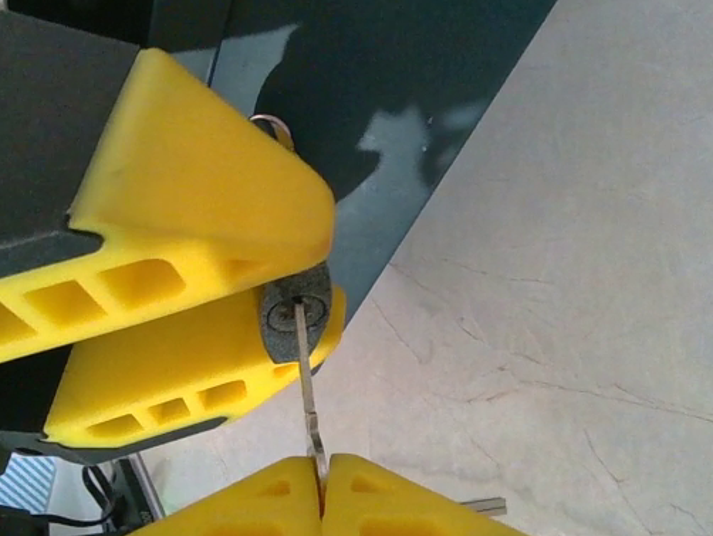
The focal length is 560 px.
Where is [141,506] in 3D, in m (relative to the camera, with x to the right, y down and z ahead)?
(-0.171, 0.190, 0.427)

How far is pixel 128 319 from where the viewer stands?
0.078m

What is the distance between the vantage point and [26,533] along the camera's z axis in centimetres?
34.3

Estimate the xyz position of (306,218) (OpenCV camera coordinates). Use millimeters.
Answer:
(-8, -8, 85)

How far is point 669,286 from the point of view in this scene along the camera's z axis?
161 mm

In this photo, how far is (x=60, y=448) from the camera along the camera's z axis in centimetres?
10.6

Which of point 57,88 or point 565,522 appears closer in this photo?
point 57,88

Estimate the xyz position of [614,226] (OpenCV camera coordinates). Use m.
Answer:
(0.078, -0.012, 0.176)

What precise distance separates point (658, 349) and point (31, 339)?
6.14 inches

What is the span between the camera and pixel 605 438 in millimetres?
168

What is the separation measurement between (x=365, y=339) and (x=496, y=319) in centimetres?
7.1

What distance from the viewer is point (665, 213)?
165mm

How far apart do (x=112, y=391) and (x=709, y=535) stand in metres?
0.148

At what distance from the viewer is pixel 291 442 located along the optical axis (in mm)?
288

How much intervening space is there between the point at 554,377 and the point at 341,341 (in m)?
0.111

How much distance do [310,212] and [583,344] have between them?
12.4 cm

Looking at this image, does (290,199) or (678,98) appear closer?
(290,199)

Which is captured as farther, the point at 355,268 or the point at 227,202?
the point at 355,268

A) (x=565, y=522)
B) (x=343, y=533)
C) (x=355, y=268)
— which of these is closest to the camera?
(x=343, y=533)

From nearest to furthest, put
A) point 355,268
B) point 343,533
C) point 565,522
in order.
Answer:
point 343,533
point 355,268
point 565,522

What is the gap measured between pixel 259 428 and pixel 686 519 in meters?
0.220

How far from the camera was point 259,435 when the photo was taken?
314 mm

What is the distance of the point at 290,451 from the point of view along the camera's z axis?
0.288 meters
